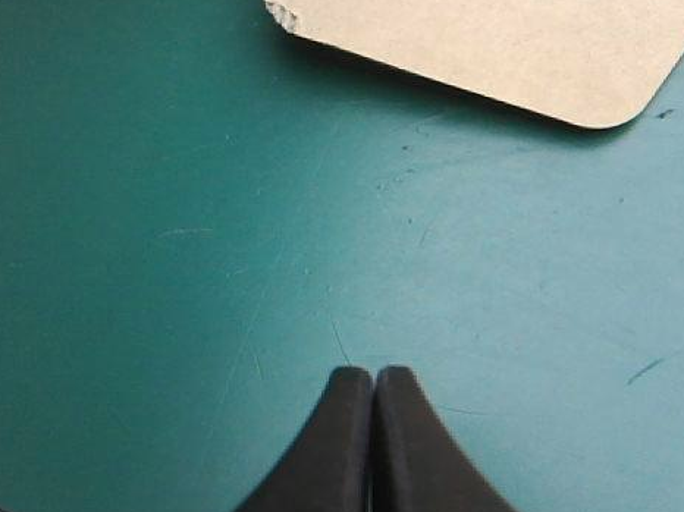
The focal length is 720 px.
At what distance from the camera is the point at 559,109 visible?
0.217 m

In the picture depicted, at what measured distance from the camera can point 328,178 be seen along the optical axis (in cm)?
22.5

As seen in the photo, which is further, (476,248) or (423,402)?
(476,248)

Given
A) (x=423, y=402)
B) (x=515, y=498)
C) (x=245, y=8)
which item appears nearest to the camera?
(x=423, y=402)

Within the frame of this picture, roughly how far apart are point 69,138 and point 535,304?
0.157 meters

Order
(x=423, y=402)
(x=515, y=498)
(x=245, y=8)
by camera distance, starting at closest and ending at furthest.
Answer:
(x=423, y=402) < (x=515, y=498) < (x=245, y=8)

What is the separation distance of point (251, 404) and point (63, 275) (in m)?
0.072

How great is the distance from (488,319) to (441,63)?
0.081 m

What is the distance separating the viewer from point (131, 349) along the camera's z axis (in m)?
0.217

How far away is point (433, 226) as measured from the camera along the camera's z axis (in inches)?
8.51

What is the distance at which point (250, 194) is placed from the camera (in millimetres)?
227

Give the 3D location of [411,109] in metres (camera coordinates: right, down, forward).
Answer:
(0.022, -0.047, 0.228)

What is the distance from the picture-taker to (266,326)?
0.703ft

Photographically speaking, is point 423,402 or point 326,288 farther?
point 326,288

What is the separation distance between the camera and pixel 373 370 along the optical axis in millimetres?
206

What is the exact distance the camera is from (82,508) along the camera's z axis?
206mm

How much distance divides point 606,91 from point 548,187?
0.034 m

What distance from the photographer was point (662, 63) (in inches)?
8.53

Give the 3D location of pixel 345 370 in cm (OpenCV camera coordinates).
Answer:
(0.1, 1.8, 11.7)

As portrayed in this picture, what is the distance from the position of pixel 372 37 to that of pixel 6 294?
0.138 metres

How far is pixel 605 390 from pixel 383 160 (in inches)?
3.64

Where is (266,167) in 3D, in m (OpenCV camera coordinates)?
(-0.024, -0.028, 0.229)

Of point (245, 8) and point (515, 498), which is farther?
point (245, 8)
